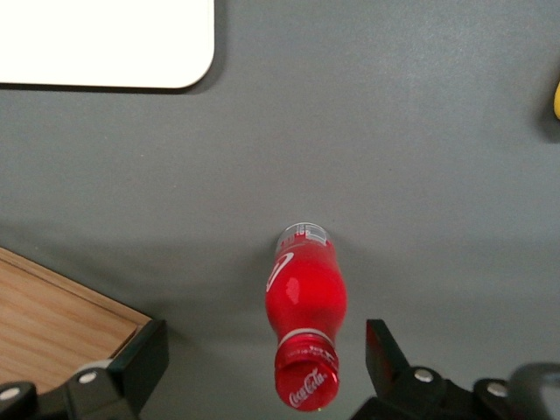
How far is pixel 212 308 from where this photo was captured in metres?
0.331

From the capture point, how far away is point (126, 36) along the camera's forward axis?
0.916 feet

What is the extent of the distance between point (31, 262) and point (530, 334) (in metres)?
0.490

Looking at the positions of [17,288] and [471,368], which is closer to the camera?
[17,288]

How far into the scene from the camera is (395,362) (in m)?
0.104

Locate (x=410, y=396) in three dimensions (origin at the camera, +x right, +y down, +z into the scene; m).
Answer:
(0.032, 0.047, 0.085)

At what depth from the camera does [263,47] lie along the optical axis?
282mm

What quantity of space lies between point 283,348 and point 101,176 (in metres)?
0.248

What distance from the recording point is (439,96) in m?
0.287

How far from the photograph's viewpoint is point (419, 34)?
278 millimetres

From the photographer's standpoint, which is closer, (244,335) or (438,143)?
(438,143)

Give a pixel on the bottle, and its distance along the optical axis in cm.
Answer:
[306, 297], 18.3 cm

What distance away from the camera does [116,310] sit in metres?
0.313

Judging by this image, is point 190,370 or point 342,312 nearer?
point 342,312

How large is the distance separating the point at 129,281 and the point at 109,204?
0.253ft

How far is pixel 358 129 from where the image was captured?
29.4 cm

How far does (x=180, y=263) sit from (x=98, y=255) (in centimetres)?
8.0

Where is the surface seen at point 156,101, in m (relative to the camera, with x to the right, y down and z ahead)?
(-0.111, -0.096, 0.293)
